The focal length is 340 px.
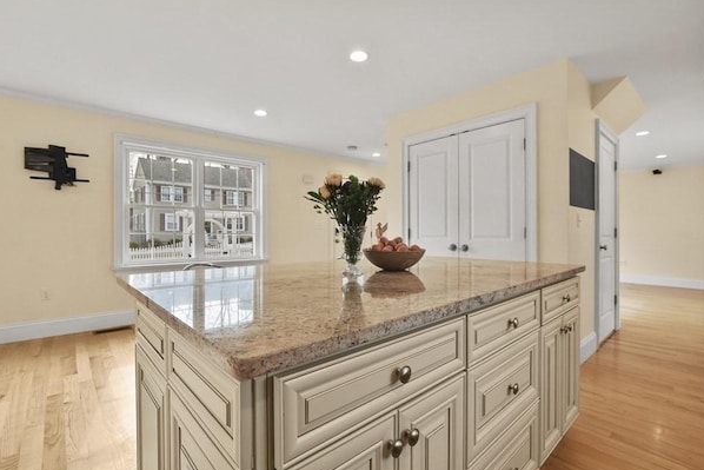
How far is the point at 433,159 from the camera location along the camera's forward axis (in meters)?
3.65

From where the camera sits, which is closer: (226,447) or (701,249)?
(226,447)

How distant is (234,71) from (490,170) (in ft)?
8.02

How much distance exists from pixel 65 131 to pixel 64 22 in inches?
72.8

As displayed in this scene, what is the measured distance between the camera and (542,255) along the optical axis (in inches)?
112

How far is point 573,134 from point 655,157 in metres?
4.79

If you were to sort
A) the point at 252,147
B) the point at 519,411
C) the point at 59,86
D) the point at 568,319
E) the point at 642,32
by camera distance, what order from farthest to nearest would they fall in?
1. the point at 252,147
2. the point at 59,86
3. the point at 642,32
4. the point at 568,319
5. the point at 519,411

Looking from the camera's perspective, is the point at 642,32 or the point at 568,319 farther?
the point at 642,32

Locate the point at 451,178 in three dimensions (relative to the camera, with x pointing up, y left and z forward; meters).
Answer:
(0.58, -1.02, 3.48)

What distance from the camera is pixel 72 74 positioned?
9.70 ft

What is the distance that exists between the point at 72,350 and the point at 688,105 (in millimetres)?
6614

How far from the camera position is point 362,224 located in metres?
1.35

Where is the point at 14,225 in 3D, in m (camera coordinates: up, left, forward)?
(0.10, 3.34, 3.38)

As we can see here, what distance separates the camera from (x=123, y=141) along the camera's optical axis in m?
3.95

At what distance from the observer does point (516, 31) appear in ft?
7.58

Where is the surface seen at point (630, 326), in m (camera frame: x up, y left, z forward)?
(-1.06, -3.21, 3.96)

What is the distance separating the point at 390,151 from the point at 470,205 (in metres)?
1.30

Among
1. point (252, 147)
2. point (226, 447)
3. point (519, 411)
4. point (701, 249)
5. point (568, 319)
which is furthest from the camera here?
point (701, 249)

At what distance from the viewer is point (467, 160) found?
3.34 m

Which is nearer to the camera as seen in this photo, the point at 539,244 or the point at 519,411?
the point at 519,411

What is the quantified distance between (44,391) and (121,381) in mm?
449

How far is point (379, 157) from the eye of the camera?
6.29 metres

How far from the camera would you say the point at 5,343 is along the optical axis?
10.9ft
